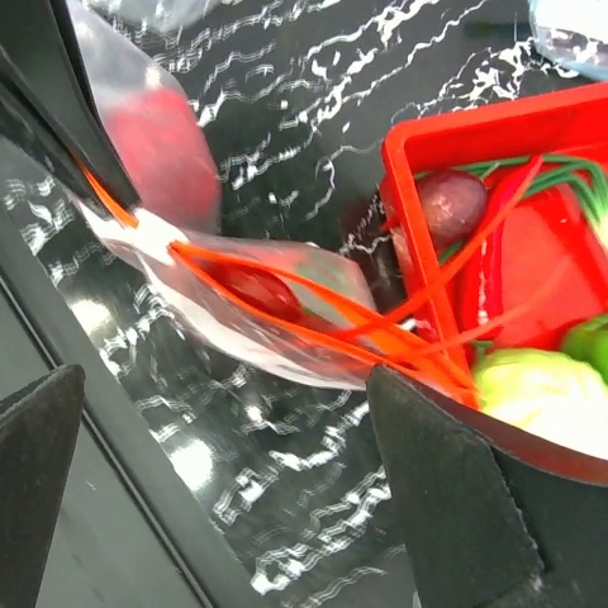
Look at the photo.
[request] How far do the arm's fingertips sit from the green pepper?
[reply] approx 33.5 cm
